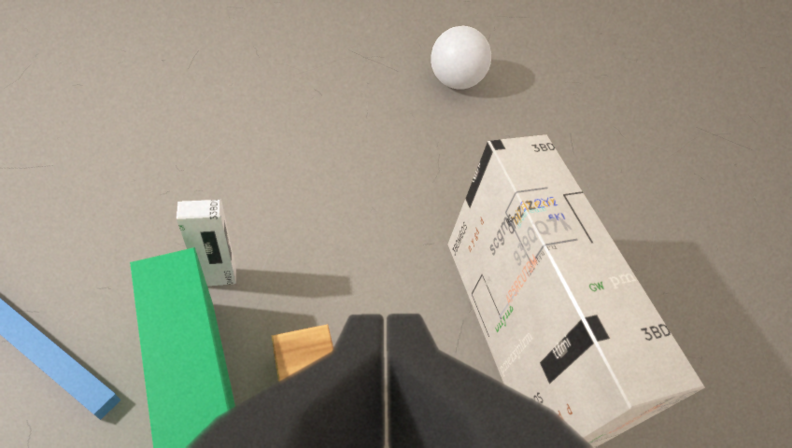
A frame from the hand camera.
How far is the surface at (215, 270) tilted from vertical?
0 deg
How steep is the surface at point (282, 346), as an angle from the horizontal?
0 deg
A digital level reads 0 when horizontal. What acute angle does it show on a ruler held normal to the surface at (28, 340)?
90 deg
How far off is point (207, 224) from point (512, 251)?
0.171 m
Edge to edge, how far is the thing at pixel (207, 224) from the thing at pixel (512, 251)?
0.152 m
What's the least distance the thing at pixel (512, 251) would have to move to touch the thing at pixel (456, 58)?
0.159 m
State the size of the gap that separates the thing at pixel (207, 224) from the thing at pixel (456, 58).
0.257 m
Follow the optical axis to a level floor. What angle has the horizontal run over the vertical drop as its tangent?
38 deg
